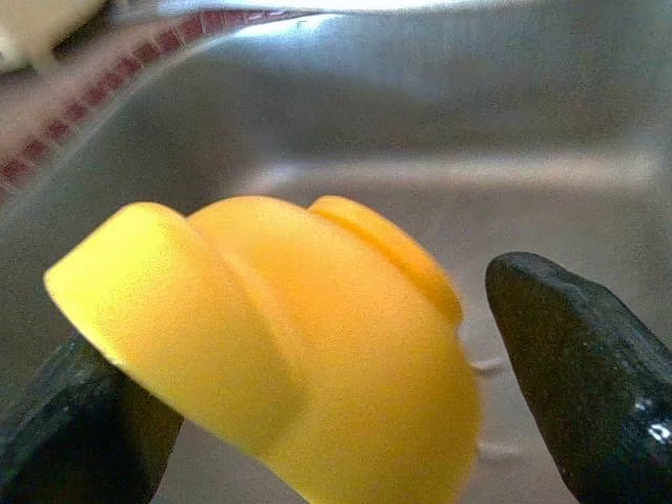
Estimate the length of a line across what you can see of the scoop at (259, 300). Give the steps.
Actual size ≈ 8.5 cm
Edge pixels: (124, 208), (475, 447)
Size in the image = √((475 − 124)² + (447 − 208)²) = 425 px
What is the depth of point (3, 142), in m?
0.269
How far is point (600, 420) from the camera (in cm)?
6.2
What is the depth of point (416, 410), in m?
0.077
